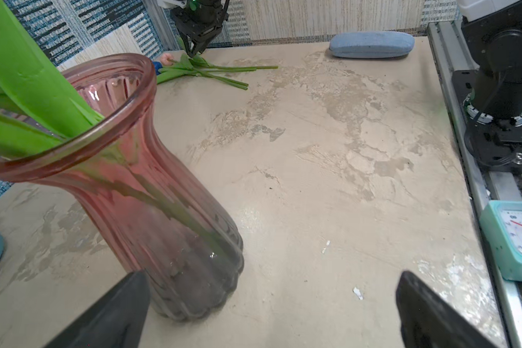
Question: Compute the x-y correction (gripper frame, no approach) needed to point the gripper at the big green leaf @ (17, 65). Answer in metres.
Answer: The gripper should go 0.12 m left and 0.06 m up.

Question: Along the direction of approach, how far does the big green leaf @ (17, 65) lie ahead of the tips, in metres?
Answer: 0.06 m forward.

